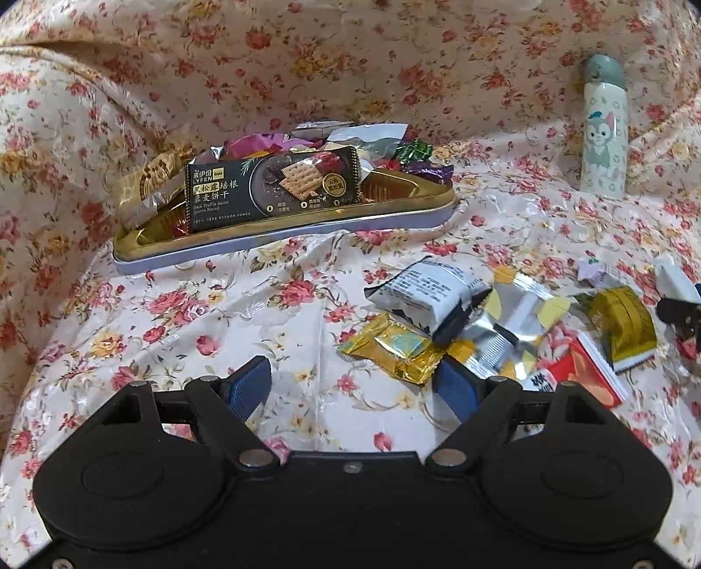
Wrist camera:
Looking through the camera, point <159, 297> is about 8.4 inches away.
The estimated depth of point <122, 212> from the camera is 9.2 inches.
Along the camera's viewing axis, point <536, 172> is 15.0 inches out.
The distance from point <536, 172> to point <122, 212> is 19.3 inches.
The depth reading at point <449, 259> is 8.9 inches.
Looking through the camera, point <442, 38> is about 10.6 inches away.
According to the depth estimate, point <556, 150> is 14.4 inches from the camera.
